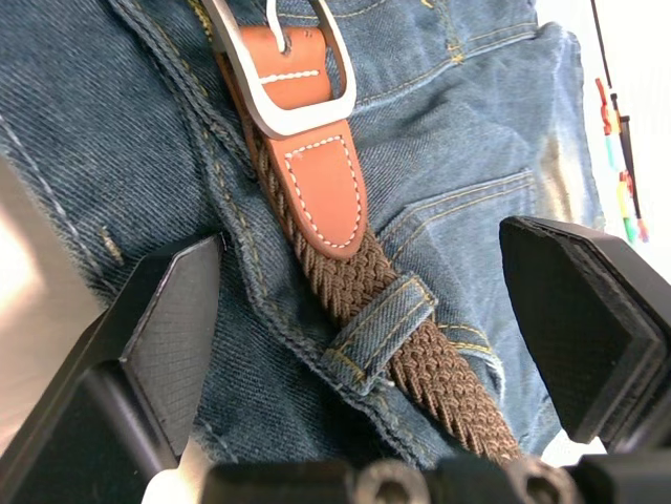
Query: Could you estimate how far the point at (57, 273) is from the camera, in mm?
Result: Approximately 81 millimetres.
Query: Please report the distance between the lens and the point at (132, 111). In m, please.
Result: I'd estimate 0.092 metres.
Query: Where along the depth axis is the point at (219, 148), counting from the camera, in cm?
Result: Maybe 10.1 centimetres.
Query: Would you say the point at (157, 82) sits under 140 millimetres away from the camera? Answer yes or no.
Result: Yes
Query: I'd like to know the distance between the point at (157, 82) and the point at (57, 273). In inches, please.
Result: I'd say 1.9 inches.
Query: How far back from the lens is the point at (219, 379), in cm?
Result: 9.3 centimetres.
